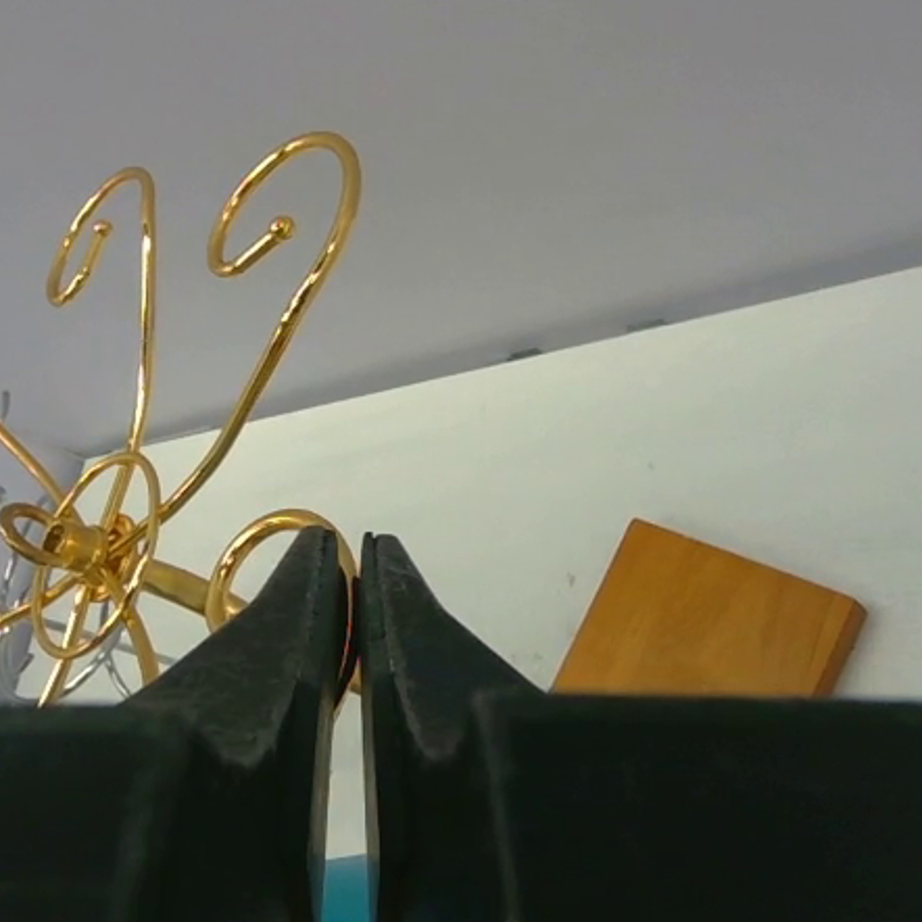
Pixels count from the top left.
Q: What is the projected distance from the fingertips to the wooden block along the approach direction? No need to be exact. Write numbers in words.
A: Thirteen centimetres.
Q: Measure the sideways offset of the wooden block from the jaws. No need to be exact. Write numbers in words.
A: Sixteen centimetres right.
